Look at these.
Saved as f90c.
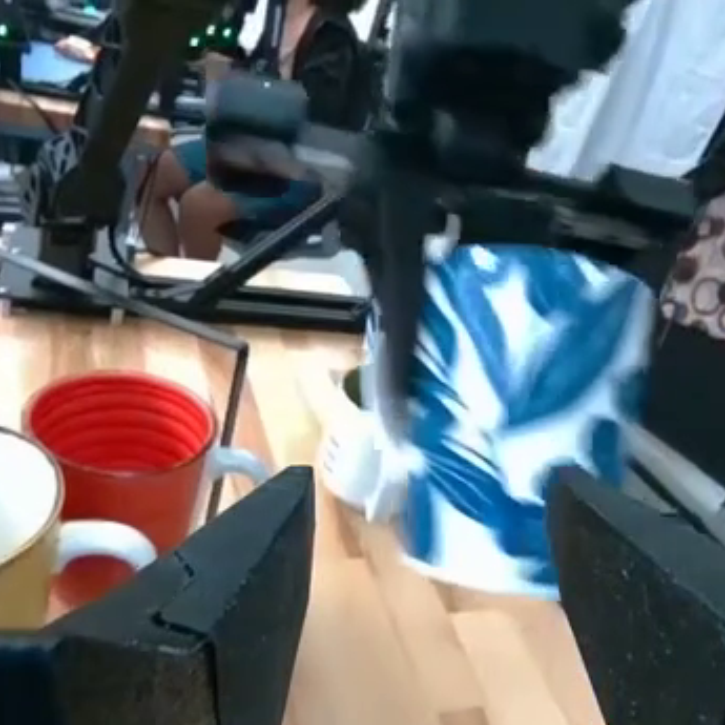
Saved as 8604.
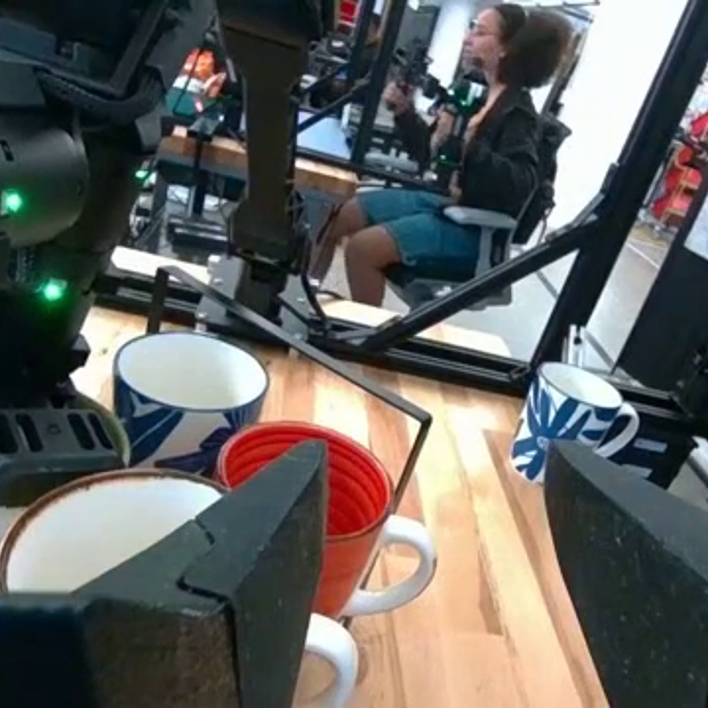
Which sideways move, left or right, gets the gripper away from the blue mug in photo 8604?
Right.
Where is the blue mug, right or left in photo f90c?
Right.
